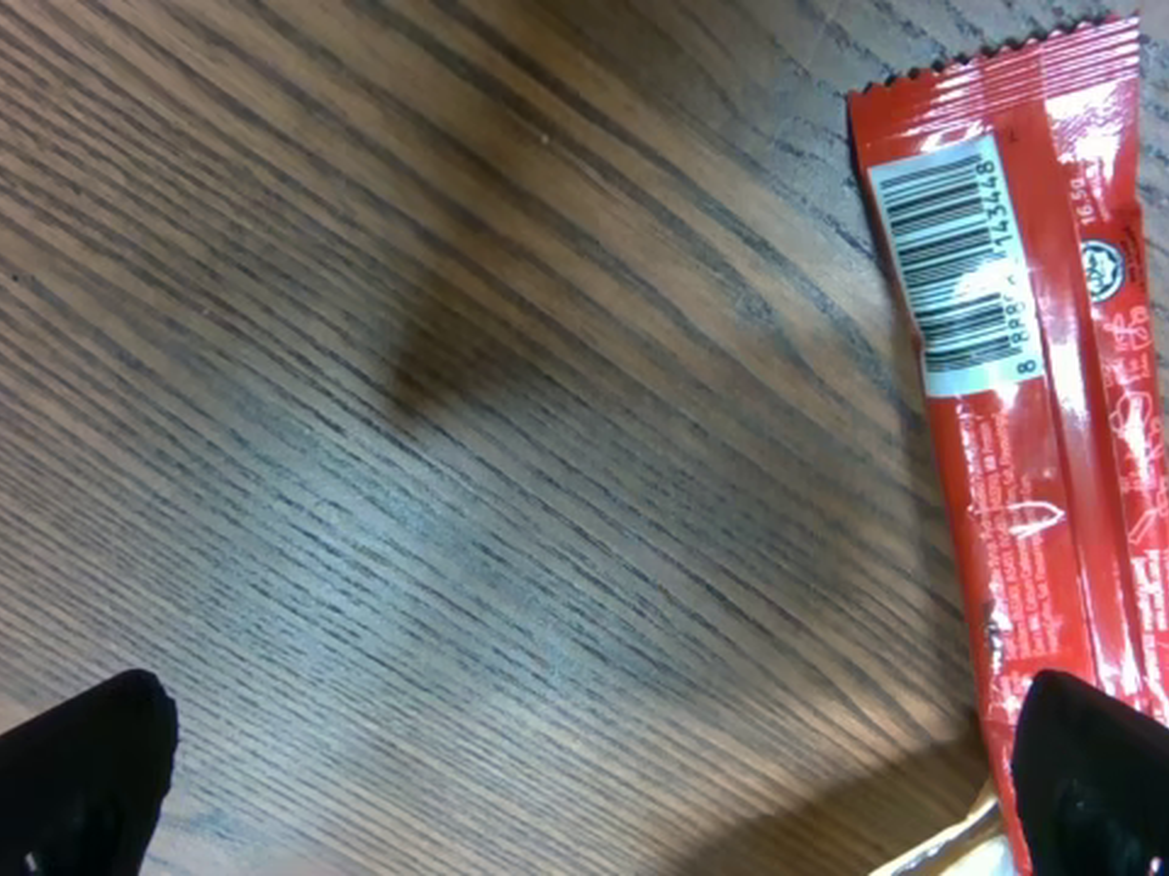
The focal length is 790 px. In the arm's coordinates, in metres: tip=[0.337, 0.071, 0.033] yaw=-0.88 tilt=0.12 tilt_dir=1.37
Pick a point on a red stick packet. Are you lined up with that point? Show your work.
Red stick packet: pixel (994, 137)
Where the gripper would land: (596, 552)
Gap right in the image ≈ 0.050 m
Gap up in the image ≈ 0.067 m
Image right, in the arm's axes = (cos(yaw), sin(yaw)) = (cos(-0.88), sin(-0.88)) = (0.637, -0.771)
Image up, in the arm's axes = (-sin(yaw), cos(yaw)) = (0.771, 0.637)
Move = gap right × image right + gap up × image up = 0.050 × (0.637, -0.771) + 0.067 × (0.771, 0.637) = (0.084, 0.004) m
Target = tip + move = (0.337, 0.071) + (0.084, 0.004) = (0.421, 0.075) m
Distance to move = √(0.084² + 0.004²) = 0.084 m
Lined up (within 0.02 m)? 0.084 ≥ 0.02, so no
